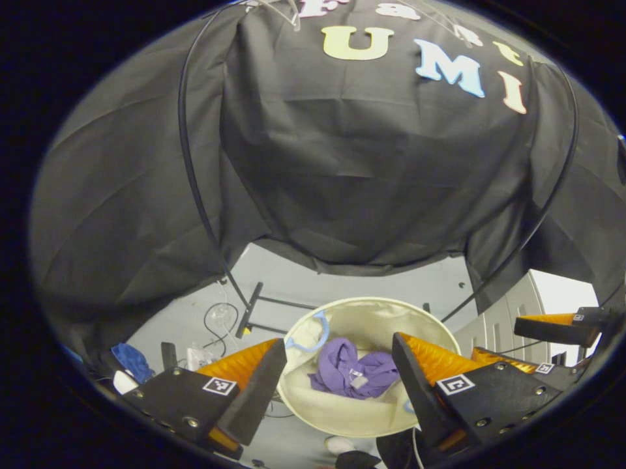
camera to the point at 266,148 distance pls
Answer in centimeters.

It's 83.4 cm away.

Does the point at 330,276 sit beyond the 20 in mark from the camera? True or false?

true

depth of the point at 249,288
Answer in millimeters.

Approximately 1121 mm.

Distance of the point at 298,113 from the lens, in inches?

That's 28.1 in.

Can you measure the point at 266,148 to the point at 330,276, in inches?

I'd say 32.5 in.

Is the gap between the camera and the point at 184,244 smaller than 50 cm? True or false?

false

